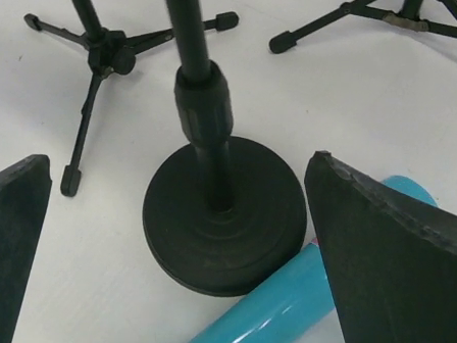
The left/right displacement of the small tripod stand @ (113, 49) relative to the tool tip is 56 mm left.
Straight-line range from the fingertips to the round-based black stand @ (218, 249): 147 mm.
The small tripod stand @ (113, 49) lies ahead of the gripper tips, along the gripper axis, by 191 mm.
